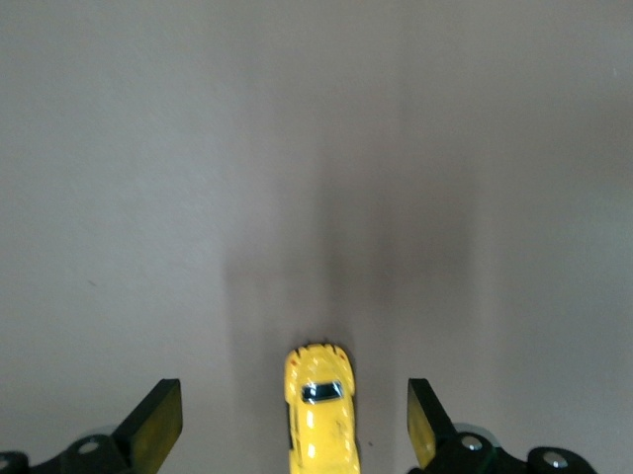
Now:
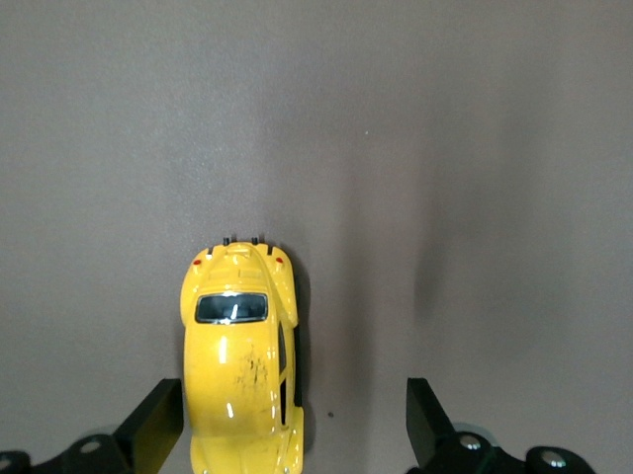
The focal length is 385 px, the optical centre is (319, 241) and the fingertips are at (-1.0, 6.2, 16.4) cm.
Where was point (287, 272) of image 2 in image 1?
[346, 363]
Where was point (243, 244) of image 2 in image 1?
[318, 347]
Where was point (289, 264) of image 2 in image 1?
[346, 356]
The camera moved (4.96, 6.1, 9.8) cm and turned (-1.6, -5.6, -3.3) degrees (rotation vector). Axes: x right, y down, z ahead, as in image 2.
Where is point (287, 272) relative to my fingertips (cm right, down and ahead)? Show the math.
In image 1: (346, 363)
Lens distortion: small
Corrected for the turn = (346, 363) rotated by (1.6, 5.6, 3.3) degrees = (377, 355)
Parallax in x = 377 − 287 = 90 px
Pixels from centre = 377 − 319 = 58 px
Depth = (focal length × move right − pixels from centre × move ahead) / parallax = (385 × 4.96 − 58 × 9.8) / 90 = (1909.6 − 568.4) / 90 = 1341.2 / 90 = 14.9 cm
Right of the camera = (x − centre x) × depth / focal length = (287 − 319) × 14.9 / 385 = -1.2 cm
Down from the camera = (y − centre y) × depth / focal length = (272 − 241) × 14.9 / 385 = 1.2 cm
Offset = (right, down, depth) − fingertips = (-1.2, 1.2, 14.9) − (-1.0, 6.2, 16.4) = (-0.2, -5.0, -1.5) cm
Is that point where the fingertips would close? no
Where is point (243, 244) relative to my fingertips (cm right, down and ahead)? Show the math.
In image 1: (318, 347)
Lens distortion: small
Corrected for the turn = (318, 347) rotated by (1.6, 5.6, 3.3) degrees = (350, 337)
Parallax in x = 350 − 243 = 107 px
Pixels from centre = 350 − 319 = 31 px
Depth = (focal length × move right − pixels from centre × move ahead) / parallax = (385 × 4.96 − 31 × 9.8) / 107 = (1909.6 − 303.8) / 107 = 1605.8 / 107 = 15.0 cm
Right of the camera = (x − centre x) × depth / focal length = (243 − 319) × 15.0 / 385 = -3.0 cm
Down from the camera = (y − centre y) × depth / focal length = (244 − 241) × 15.0 / 385 = 0.1 cm
Offset = (right, down, depth) − fingertips = (-3.0, 0.1, 15.0) − (-1.0, 6.2, 16.4) = (-2.0, -6.1, -1.4) cm
Is that point where the fingertips would close? no
